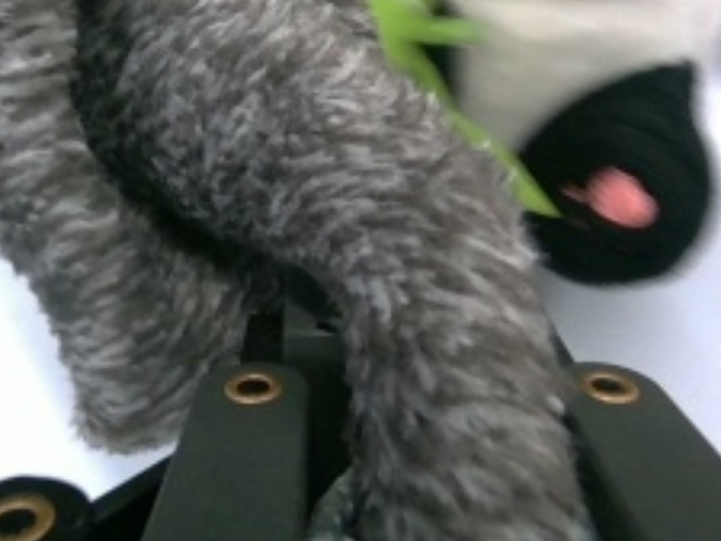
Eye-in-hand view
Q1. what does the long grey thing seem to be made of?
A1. soft, fuzzy plush fabric

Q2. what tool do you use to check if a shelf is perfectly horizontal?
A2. a spirit level

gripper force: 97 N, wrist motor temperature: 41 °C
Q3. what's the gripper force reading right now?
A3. the gripper force is reading 97 N.

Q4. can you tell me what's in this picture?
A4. a fuzzy grey plush thing lies across the dark gripper jaws, with some bright green strips and a black rounded piece with a pink spot behind it, all over a pale surface.

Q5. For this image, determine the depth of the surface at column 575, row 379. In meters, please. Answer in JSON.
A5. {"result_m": 0.079}

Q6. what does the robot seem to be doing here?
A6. it seems to be gripping or picking up a fuzzy grey plush thing.

